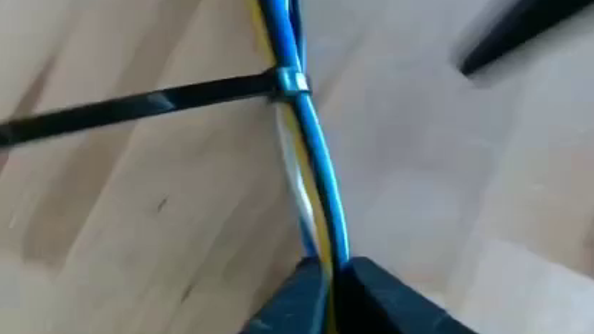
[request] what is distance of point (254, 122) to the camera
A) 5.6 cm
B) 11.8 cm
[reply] B
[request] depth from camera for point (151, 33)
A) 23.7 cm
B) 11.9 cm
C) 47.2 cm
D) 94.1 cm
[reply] B
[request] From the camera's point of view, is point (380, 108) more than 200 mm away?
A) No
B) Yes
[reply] A
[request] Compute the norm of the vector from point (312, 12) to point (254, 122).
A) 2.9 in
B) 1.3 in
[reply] B
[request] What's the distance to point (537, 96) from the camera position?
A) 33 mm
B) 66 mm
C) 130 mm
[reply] C
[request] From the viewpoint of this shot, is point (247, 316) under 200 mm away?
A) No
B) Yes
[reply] B
